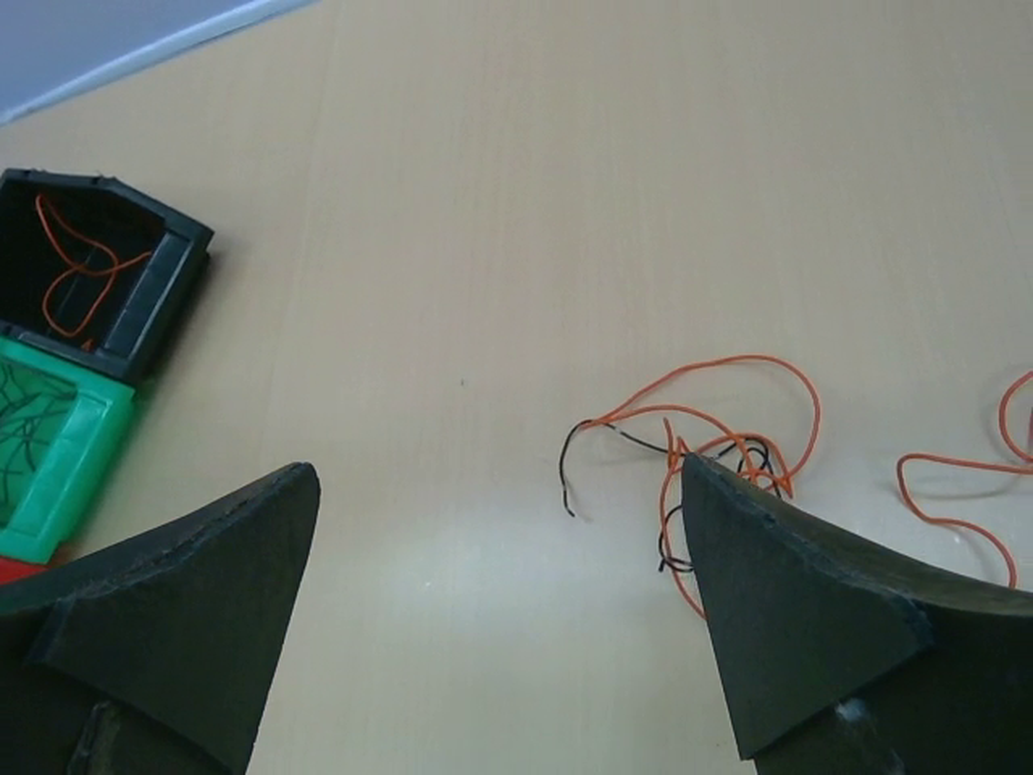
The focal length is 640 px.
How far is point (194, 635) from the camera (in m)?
0.092
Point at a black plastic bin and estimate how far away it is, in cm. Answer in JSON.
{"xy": [91, 307], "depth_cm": 50.4}
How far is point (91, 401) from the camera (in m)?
0.405
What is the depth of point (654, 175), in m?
0.356
